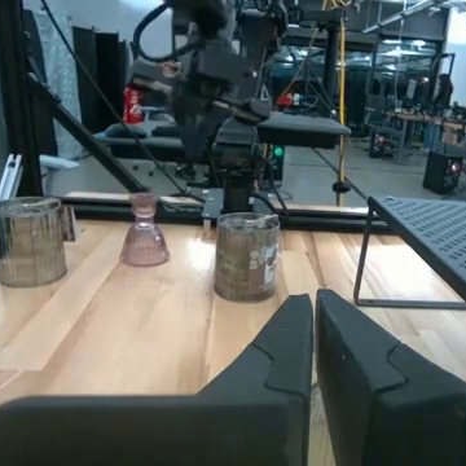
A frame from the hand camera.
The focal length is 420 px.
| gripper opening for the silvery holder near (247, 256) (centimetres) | 7.2 |
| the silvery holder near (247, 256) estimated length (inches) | 4.2 |
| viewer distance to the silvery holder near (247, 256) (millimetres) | 477 |
